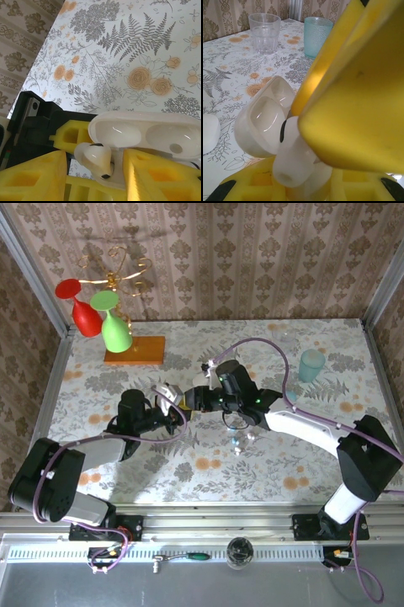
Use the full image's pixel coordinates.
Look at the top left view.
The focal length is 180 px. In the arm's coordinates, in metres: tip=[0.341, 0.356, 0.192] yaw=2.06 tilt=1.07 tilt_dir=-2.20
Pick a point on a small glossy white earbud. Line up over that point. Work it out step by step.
Small glossy white earbud: pixel (94, 158)
Where the gripper would land: (95, 158)
Error right in the image ≈ 0.002 m
Error up in the image ≈ -0.001 m
Image right, in the arm's axes = (cos(yaw), sin(yaw)) = (cos(2.06), sin(2.06)) = (-0.470, 0.883)
Image up, in the arm's axes = (-sin(yaw), cos(yaw)) = (-0.883, -0.470)
Move = error right · image right + error up · image up = 0.002 · (-0.470, 0.883) + (-0.001) · (-0.883, -0.470) = (0.000, 0.002) m
Target = tip + move = (0.341, 0.356) + (0.000, 0.002) = (0.341, 0.358) m
Distance to move = √(0.000² + 0.002²) = 0.002 m
Already lined up (within 0.02 m)? 0.002 < 0.02, so yes
